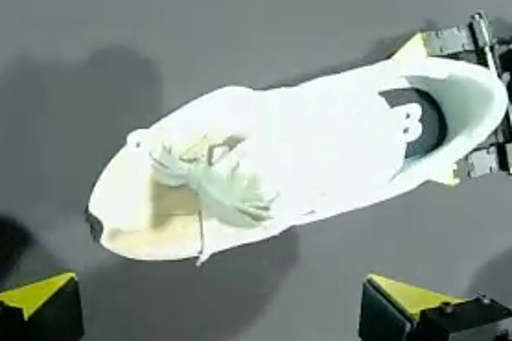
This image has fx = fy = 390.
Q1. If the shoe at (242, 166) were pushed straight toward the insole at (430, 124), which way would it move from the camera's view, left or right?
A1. Right.

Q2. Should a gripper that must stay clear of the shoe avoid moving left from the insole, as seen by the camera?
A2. Yes.

